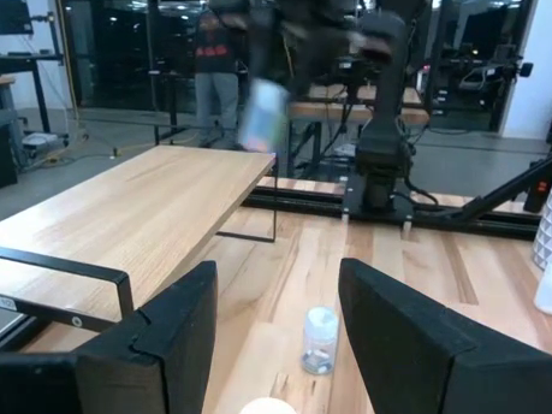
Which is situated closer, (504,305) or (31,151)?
(504,305)

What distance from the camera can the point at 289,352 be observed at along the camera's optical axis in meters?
0.417

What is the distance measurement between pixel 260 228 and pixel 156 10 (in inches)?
156.86

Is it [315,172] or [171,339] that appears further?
[315,172]

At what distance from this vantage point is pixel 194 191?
0.435 metres

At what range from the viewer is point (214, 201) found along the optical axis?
1.366 ft

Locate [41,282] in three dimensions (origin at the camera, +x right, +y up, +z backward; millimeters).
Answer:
(-166, -53, -261)

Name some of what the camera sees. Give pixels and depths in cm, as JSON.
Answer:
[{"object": "translucent bottle", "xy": [320, 339], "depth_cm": 37.3}]

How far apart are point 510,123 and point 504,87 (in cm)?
272.2

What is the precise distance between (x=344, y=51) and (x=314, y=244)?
0.349 m

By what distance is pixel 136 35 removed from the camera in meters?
4.259

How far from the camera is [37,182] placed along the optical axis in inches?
122.01

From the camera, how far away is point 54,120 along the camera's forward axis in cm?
411.8

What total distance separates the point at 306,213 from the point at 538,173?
0.384 metres

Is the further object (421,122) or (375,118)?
(421,122)

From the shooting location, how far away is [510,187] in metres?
0.680

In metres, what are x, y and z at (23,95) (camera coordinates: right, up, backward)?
(-2.697, 1.191, -3.921)

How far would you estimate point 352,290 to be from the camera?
0.097m
